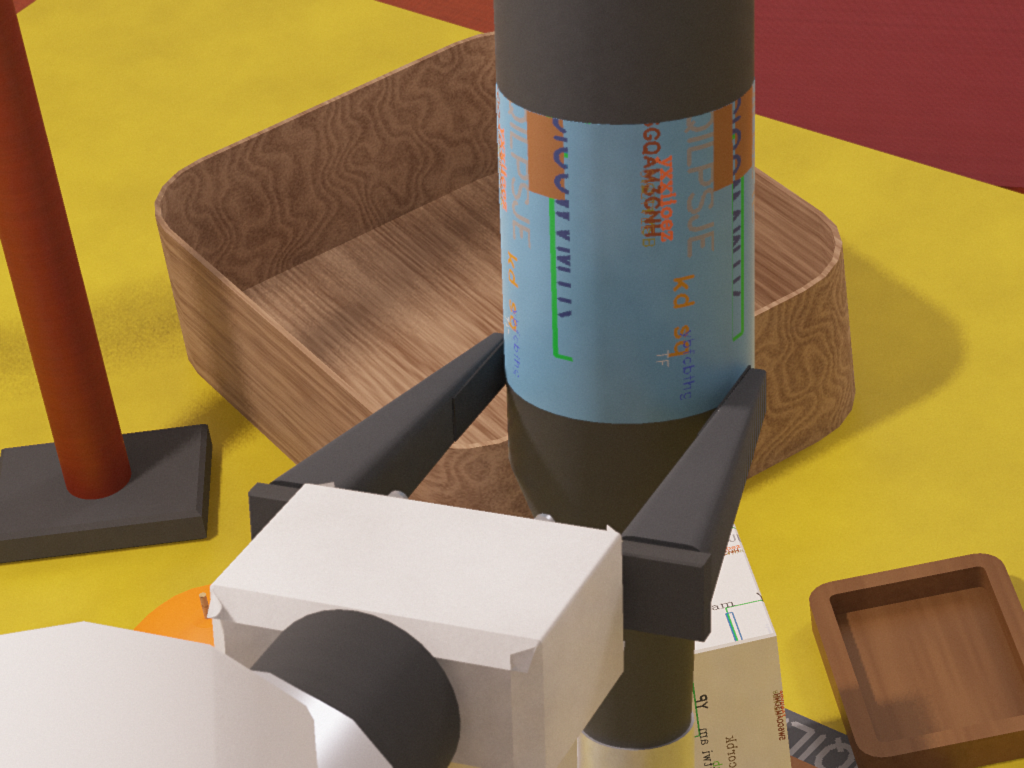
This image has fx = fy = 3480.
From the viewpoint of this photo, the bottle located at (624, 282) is 0.80 m away.
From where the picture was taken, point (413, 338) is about 1.46 m away.
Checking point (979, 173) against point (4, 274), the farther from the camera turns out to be point (979, 173).
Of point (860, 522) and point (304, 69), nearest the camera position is point (860, 522).
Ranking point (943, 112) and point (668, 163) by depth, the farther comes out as point (943, 112).
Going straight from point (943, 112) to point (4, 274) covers 1.61 m.
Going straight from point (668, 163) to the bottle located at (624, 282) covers 0.03 m.
